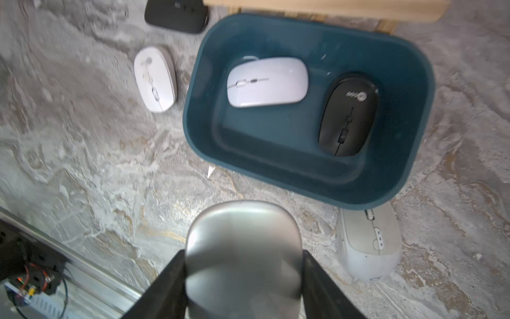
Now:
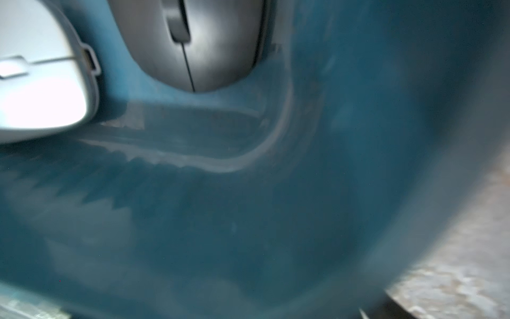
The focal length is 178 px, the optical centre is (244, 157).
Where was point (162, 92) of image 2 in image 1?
[317, 152]
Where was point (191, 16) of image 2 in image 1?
[348, 137]
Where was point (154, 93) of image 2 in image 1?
[313, 152]
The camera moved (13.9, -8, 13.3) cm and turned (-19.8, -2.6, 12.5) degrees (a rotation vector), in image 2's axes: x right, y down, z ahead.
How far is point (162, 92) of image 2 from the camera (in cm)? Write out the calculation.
Same point in image 1: (317, 152)
Lens distortion: small
Without the rotation = (317, 152) rotated by (19.8, 2.6, -12.5) degrees = (324, 68)
Parallax in x = 324 - 162 = 162 px
Pixels from centre = 324 - 244 = 80 px
Depth = (focal length × move right - pixels from centre × move ahead) / parallax = (178 × 13.9 - 80 × 13.3) / 162 = (2474.2 - 1064) / 162 = 1410.2 / 162 = 8.7 cm
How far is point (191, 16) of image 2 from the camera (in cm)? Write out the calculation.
Same point in image 1: (348, 137)
Lens distortion: small, but non-square pixels can throw off triangulation
Estimated depth ≈ 5.7 cm
